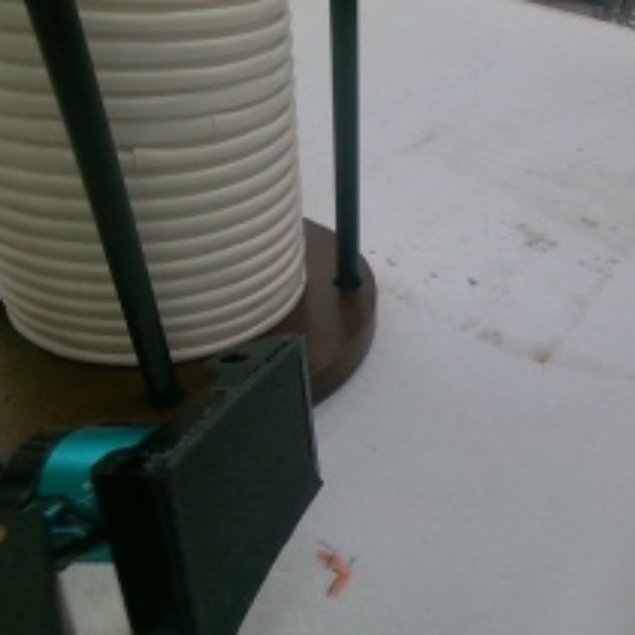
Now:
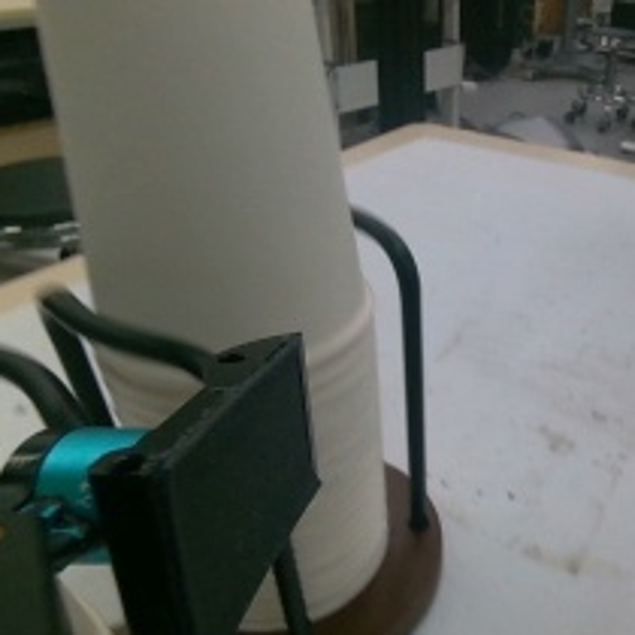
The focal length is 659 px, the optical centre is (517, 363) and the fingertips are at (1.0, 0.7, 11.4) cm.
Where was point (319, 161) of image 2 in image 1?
out of view
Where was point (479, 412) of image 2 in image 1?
[444, 203]
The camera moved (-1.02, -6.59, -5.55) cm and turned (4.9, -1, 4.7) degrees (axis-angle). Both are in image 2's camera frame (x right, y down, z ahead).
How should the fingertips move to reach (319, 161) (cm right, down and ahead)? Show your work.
Same point in image 1: out of view, so can't triangulate
Estimated depth ≈ 15.8 cm
Right of the camera = (x - centre x) × depth / focal length = (319 - 517) × 15.8 / 659 = -4.7 cm
Down from the camera = (y - centre y) × depth / focal length = (161 - 363) × 15.8 / 659 = -4.8 cm
Offset = (right, down, depth) - fingertips = (-4.7, -4.8, 15.8) - (1.0, 0.7, 11.4) = (-5.7, -5.5, 4.4) cm
Is that point where the fingertips would close? no
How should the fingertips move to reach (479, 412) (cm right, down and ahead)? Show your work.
Same point in image 1: (444, 203)
Lens distortion: small
Corrected for the turn = (444, 203) rotated by (-4.9, 1, -4.7) degrees = (446, 268)
Parallax in y = 268 - 412 = -144 px
Pixels from centre = 268 - 363 = -95 px
Depth = (focal length × move down - pixels from centre × move ahead) / parallax = (659 × (-6.59) - (-95) × (-5.55)) / (-144) = (-4342.81 - 527.25) / (-144) = -4870.06 / (-144) = 33.8 cm
Right of the camera = (x - centre x) × depth / focal length = (479 - 517) × 33.8 / 659 = -1.9 cm
Down from the camera = (y - centre y) × depth / focal length = (412 - 363) × 33.8 / 659 = 2.5 cm
Offset = (right, down, depth) - fingertips = (-1.9, 2.5, 33.8) - (1.0, 0.7, 11.4) = (-2.9, 1.8, 22.4) cm
Is that point where the fingertips would close? no
